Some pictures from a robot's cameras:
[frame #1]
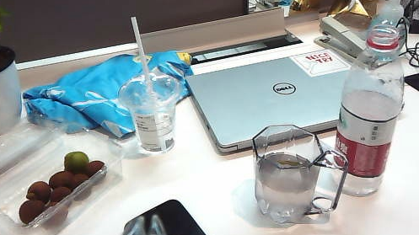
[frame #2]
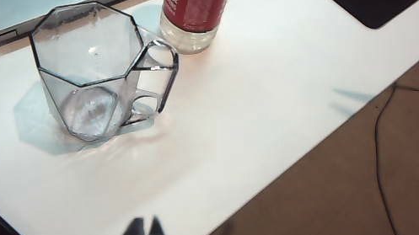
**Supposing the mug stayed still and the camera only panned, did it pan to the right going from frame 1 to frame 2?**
yes

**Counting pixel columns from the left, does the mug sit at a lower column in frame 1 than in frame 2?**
no

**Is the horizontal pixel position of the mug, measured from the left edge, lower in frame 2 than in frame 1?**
yes

